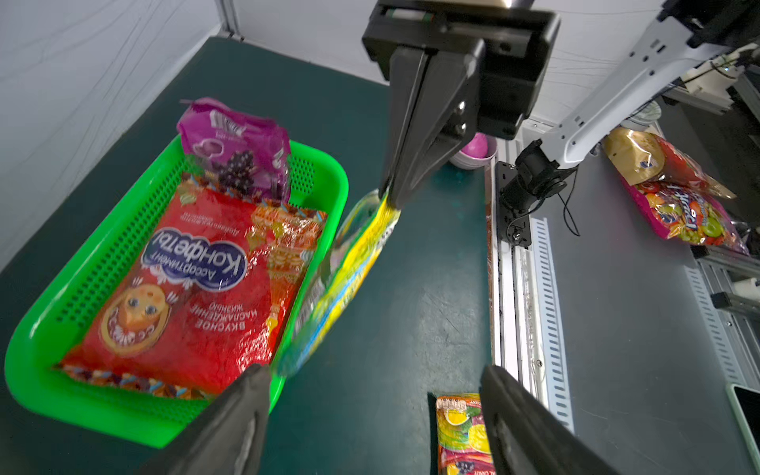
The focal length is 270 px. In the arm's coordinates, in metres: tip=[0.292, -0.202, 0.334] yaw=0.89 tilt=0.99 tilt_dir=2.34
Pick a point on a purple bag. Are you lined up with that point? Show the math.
Purple bag: at (234, 143)
Going straight down, the gripper lands at: (334, 386)
Error right in the picture ≈ -0.162 m
Error up in the picture ≈ 0.270 m
Picture right, in the arm's axes = (cos(yaw), sin(yaw)) = (cos(0.89), sin(0.89)) = (0.629, 0.777)
Picture up, in the arm's axes = (-sin(yaw), cos(yaw)) = (-0.777, 0.629)
Move = error right · picture right + error up · picture up = -0.162 · (0.629, 0.777) + 0.270 · (-0.777, 0.629) = (-0.312, 0.044) m
Target = tip + move = (0.292, -0.202) + (-0.312, 0.044) = (-0.020, -0.158) m
Distance to move = √((-0.312)² + 0.044²) = 0.315 m
Lined up (within 0.02 m)? 0.315 ≥ 0.02, so no
